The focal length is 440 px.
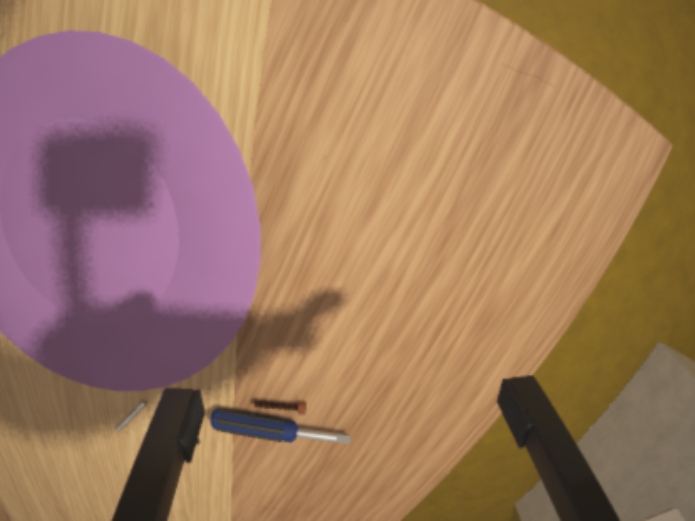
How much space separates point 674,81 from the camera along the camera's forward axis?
0.864m

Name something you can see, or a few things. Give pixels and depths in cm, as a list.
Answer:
- screwdriver (267, 428): 28.2 cm
- plate (101, 211): 22.8 cm

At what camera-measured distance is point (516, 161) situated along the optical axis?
230 millimetres

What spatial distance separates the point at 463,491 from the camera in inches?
55.97

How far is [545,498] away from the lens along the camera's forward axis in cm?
135.2

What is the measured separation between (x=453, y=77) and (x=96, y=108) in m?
0.193

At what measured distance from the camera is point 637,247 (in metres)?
1.049

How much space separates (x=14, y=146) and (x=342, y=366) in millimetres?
255

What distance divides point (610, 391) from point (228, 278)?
1.468 meters

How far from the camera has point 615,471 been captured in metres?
1.126

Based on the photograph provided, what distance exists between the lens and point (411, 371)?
0.285m

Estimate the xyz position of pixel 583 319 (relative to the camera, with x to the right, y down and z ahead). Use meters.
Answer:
(0.683, 0.169, 1.134)

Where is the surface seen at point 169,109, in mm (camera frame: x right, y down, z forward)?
(-89, -76, 200)

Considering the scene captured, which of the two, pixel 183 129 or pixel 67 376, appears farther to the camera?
pixel 67 376

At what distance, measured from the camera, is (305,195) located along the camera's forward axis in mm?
235

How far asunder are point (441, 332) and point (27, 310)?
0.933ft
